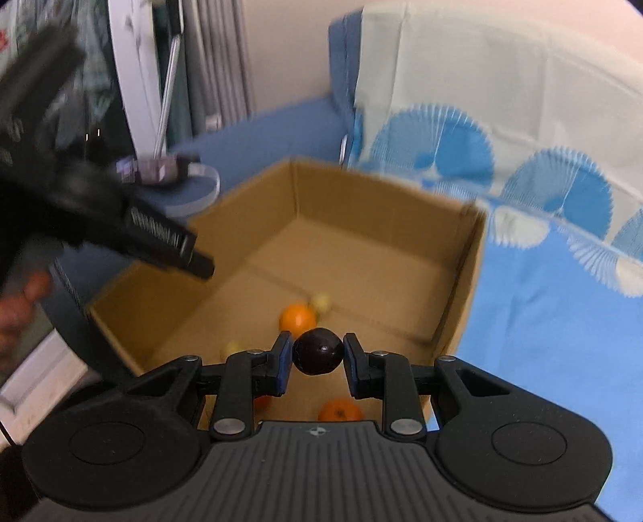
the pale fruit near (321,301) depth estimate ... 33 centimeters
